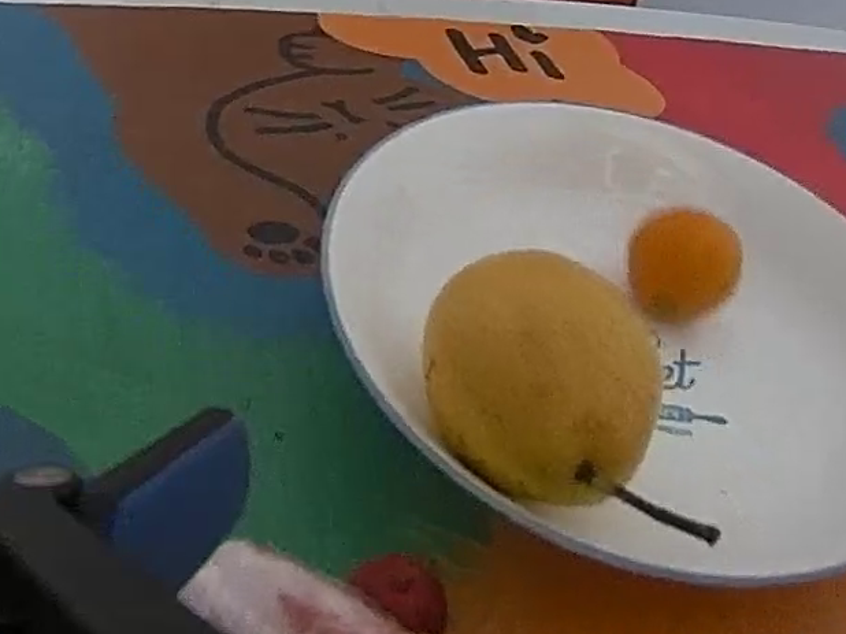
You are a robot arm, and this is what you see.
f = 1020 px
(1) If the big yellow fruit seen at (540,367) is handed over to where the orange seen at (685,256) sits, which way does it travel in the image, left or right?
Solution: right
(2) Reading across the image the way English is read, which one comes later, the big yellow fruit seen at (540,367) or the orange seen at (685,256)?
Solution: the orange
